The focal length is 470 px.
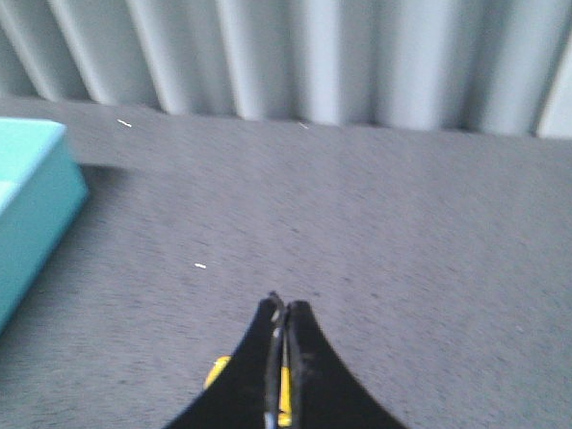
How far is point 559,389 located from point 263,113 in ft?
1.65

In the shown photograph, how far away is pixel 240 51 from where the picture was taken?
0.64m

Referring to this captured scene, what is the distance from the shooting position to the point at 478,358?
43.0cm

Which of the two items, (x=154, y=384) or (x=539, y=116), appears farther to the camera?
(x=539, y=116)

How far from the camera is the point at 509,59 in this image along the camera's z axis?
1.920 feet

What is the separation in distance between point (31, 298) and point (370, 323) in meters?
0.36

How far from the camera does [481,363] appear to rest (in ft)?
1.40

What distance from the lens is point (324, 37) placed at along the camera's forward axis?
23.61 inches

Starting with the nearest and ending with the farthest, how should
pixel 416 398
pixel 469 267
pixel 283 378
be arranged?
pixel 283 378 → pixel 416 398 → pixel 469 267

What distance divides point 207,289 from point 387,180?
26.4 centimetres

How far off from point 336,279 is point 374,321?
0.201 feet

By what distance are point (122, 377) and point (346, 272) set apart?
24.1 centimetres

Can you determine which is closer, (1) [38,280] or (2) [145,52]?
(1) [38,280]

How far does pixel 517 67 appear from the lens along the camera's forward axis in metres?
0.58

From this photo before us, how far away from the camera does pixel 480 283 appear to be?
484 millimetres

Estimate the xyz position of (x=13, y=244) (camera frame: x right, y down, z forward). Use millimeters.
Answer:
(-278, 31, 487)

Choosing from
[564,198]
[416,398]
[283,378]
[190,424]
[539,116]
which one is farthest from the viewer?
[539,116]

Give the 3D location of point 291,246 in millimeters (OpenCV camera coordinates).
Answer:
(6, 37, 537)

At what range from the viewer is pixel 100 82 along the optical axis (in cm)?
71.7

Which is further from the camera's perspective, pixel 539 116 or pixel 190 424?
pixel 539 116

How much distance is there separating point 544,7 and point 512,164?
18.4 cm

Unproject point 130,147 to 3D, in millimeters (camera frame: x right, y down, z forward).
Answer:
(-226, -98, 688)

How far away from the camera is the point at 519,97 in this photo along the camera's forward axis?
609 mm
